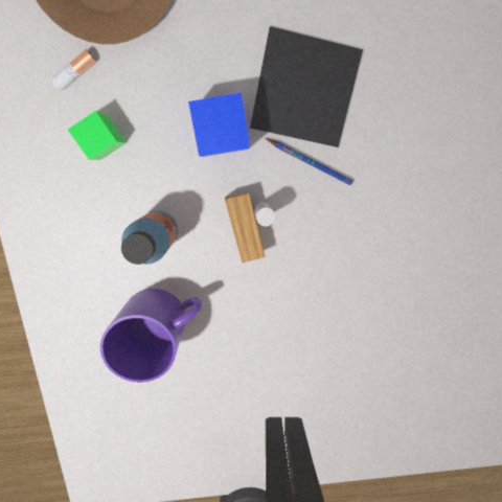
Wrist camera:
How far ahead along the tool axis is the block at 245,226 from the TCP?
Answer:
Still 0.308m.
I need the offset from my fingertips to the cube at 219,124 along my own left/right, up/down and forward/back axes.
Answer:
Move the gripper 0.038m to the left, 0.102m up and 0.289m forward.
What planar move lines the claw up with the pen, no forward motion?
Answer:
Shift 0.064m to the right and 0.065m up.
How far to the side of the end effector does the tile at 304,87 lie?
Answer:
It comes to 0.054m to the right.
Is the gripper currently to the right of the mug, so that it must move left?
Answer:
yep
how far is the bottle away from the gripper tips
Answer:
About 0.265m from the bottle.
